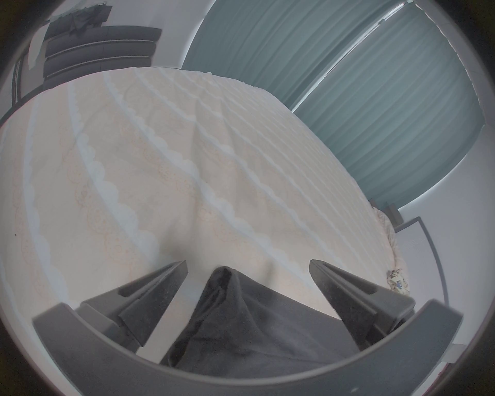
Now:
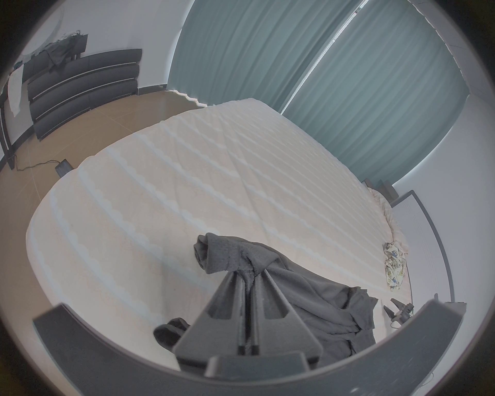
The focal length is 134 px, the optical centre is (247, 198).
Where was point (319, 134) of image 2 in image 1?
[328, 141]
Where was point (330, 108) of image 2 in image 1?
[344, 115]
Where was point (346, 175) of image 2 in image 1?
[353, 186]
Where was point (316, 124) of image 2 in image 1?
[326, 130]
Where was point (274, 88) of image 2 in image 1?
[288, 86]
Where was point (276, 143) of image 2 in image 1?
[274, 122]
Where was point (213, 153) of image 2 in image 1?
[177, 97]
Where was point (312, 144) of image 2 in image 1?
[320, 145]
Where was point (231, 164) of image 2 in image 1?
[194, 111]
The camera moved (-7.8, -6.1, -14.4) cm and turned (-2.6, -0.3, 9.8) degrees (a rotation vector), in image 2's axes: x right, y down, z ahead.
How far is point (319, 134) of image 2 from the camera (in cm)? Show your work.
In image 1: (328, 141)
Lens distortion: too large to triangulate
Estimated depth ≈ 129.8 cm
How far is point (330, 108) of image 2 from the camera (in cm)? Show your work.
In image 1: (344, 115)
Lens distortion: too large to triangulate
Estimated depth ≈ 107.8 cm
